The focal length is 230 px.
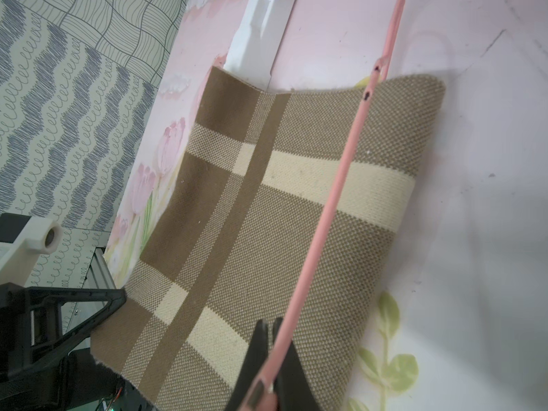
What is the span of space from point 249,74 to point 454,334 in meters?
0.264

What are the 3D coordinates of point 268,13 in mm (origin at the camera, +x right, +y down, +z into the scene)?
(-6, -195, 247)

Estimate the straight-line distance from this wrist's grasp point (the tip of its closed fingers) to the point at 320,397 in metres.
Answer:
0.084

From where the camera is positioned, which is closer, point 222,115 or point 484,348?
point 484,348

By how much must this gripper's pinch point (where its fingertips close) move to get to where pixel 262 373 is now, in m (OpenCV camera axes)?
(-0.001, -0.004, -0.029)

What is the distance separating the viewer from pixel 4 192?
41.5cm

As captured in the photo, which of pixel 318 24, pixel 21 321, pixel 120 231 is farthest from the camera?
pixel 120 231

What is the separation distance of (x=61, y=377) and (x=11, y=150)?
0.387m

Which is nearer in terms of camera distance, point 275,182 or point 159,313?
point 275,182

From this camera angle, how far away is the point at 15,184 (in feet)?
1.382

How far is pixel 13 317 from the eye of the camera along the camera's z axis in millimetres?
187

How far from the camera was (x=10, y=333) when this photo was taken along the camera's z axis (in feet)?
0.605

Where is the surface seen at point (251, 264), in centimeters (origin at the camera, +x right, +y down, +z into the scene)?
(-2.0, 4.7, 19.9)

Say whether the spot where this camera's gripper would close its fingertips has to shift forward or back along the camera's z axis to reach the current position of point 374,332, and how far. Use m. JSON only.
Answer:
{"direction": "forward", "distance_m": 0.059}

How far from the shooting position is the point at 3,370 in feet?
0.584

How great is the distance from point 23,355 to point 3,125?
0.426 m

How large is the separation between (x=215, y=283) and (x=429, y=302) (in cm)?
16.5

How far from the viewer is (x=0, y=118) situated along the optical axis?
1.269 ft

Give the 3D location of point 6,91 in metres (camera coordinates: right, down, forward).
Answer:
(-0.468, -0.185, 0.383)

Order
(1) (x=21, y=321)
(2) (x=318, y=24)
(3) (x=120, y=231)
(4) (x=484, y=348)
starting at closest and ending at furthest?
(4) (x=484, y=348)
(1) (x=21, y=321)
(2) (x=318, y=24)
(3) (x=120, y=231)

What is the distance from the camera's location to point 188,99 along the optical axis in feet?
1.307

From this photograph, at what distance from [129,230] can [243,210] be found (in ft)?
1.124

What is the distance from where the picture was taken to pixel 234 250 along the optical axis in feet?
0.703

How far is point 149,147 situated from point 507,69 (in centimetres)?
51.8

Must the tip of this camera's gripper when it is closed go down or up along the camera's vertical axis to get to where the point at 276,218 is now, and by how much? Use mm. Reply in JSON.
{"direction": "up", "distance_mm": 39}

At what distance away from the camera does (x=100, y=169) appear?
51.2 centimetres
